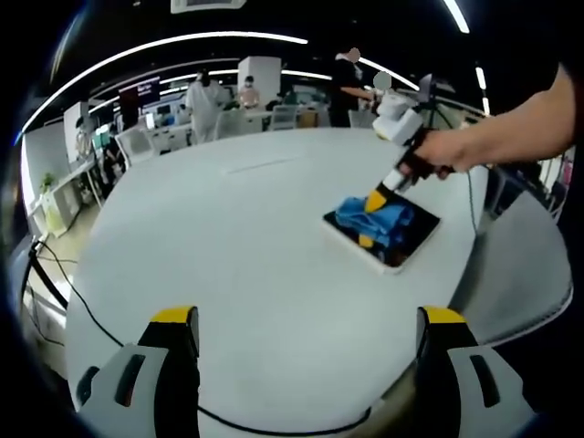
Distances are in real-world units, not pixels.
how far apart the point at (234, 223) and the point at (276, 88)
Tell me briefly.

Just about 601.5 cm.

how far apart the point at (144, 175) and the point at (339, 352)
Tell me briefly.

Just about 85.6 cm.

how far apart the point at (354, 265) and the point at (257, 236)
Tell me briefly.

Just about 15.4 cm.

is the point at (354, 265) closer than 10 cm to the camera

no

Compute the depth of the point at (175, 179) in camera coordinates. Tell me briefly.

Somewhere near 51.5 cm.

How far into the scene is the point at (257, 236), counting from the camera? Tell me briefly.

Estimated at 30.3 cm.

